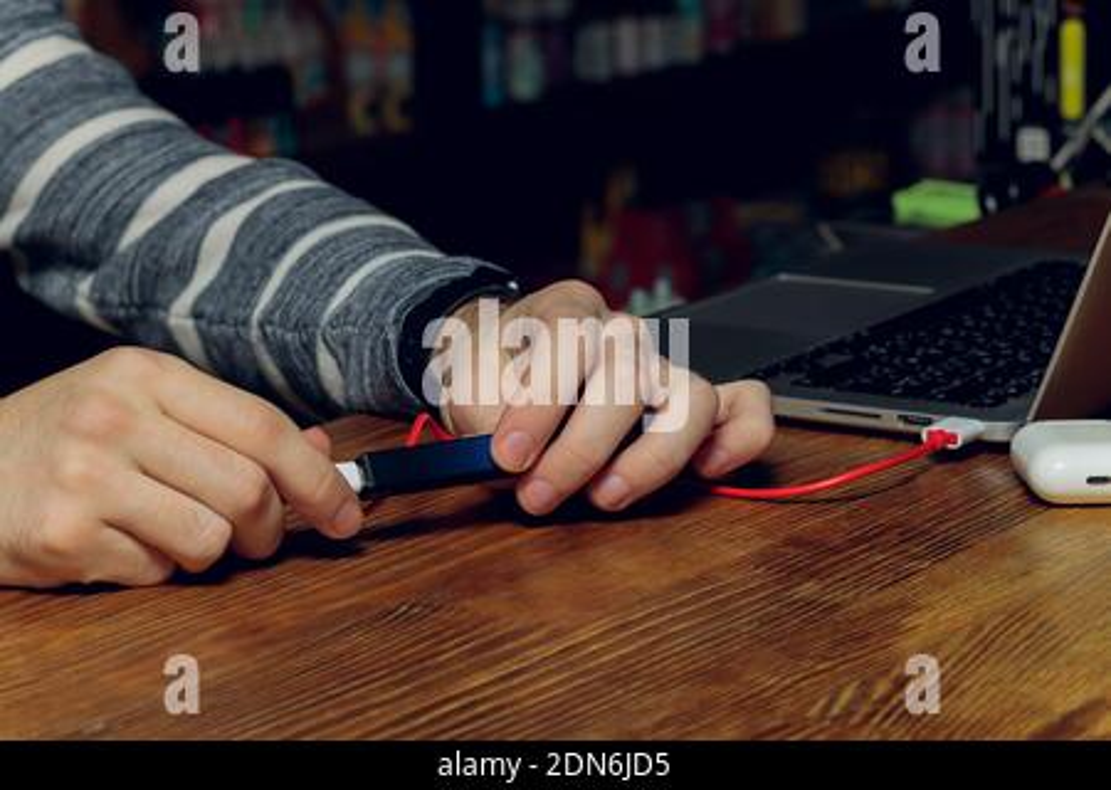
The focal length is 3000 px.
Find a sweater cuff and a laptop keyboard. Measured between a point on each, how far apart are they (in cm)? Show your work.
Sweater cuff: pixel (438, 312), depth ≈ 149.7 cm
Laptop keyboard: pixel (951, 344), depth ≈ 158.7 cm
Difference across the image ≈ 26.8 cm
Depth difference = 158.7 − 149.7 = 9.0 cm
Total distance = √(difference across the image² + depth difference²) = √(26.8² + 9.0²) = 28.3 cm
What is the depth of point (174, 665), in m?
1.19
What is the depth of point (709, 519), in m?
1.35
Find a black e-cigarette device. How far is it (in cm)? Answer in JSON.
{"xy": [423, 467], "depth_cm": 133.7}
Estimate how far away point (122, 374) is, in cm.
128.2
